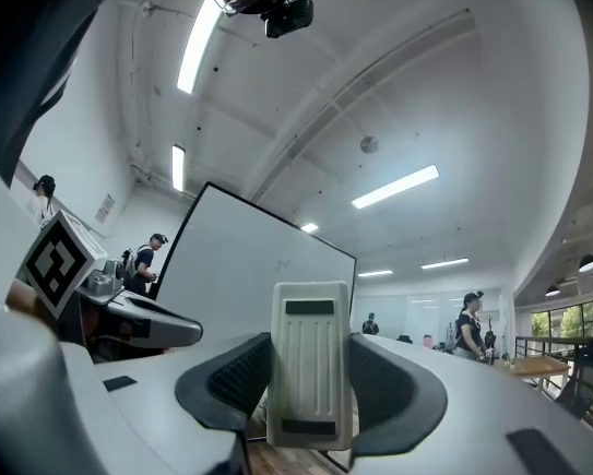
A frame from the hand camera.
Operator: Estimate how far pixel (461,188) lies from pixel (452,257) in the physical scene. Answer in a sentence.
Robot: Pixel (452,257) and pixel (461,188) sit about 9.7ft from each other.
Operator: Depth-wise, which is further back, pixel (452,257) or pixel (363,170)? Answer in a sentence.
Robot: Measured from the camera, the farther of pixel (452,257) and pixel (363,170) is pixel (452,257).
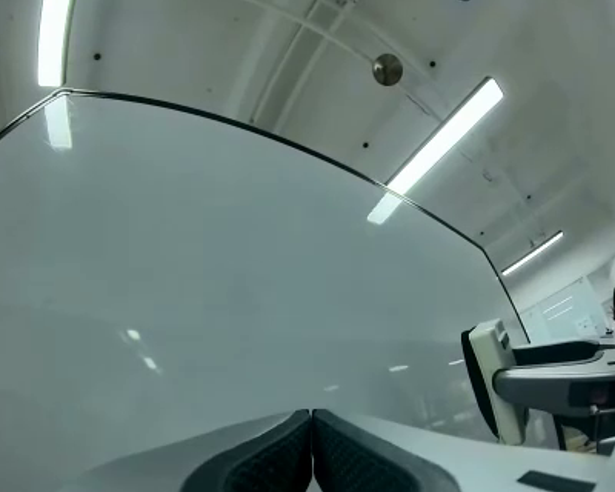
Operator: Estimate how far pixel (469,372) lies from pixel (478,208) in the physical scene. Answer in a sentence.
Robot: Pixel (478,208) and pixel (469,372) sit about 13.9ft from each other.
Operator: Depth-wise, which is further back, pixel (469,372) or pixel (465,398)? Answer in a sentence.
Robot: Measured from the camera, the farther of pixel (469,372) and pixel (465,398) is pixel (465,398).
